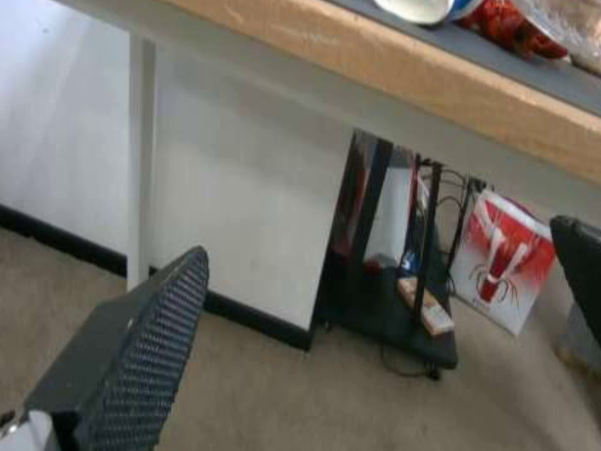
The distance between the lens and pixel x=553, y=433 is 1.093m.
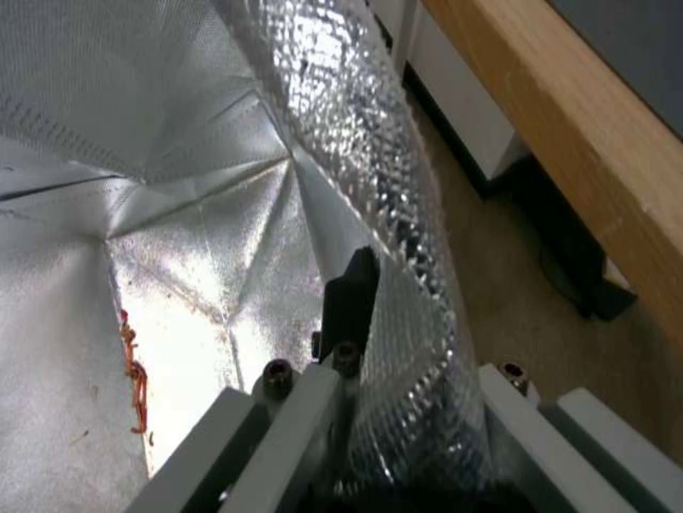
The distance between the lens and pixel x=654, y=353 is 0.920m.
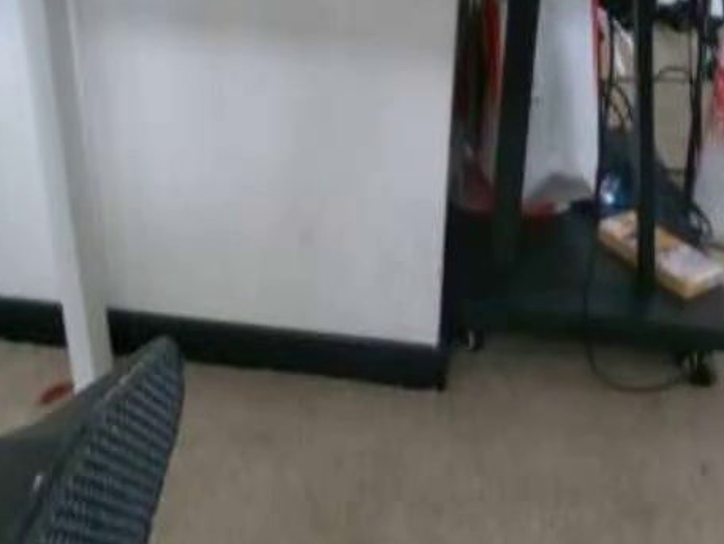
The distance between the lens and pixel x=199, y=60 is 0.886m.
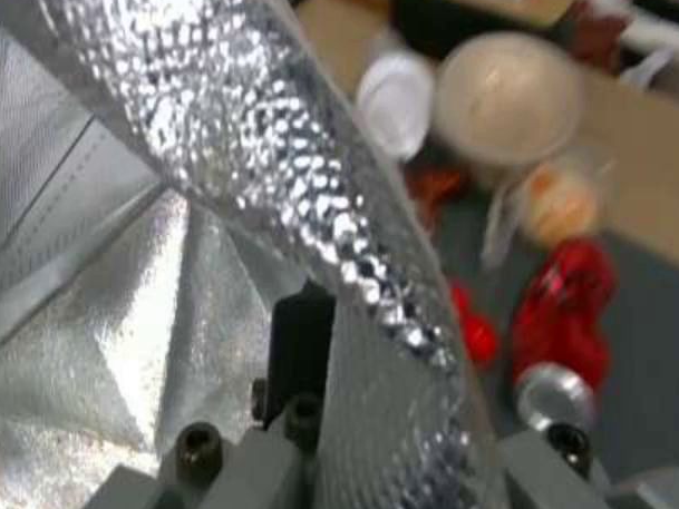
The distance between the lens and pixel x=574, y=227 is 0.500m.
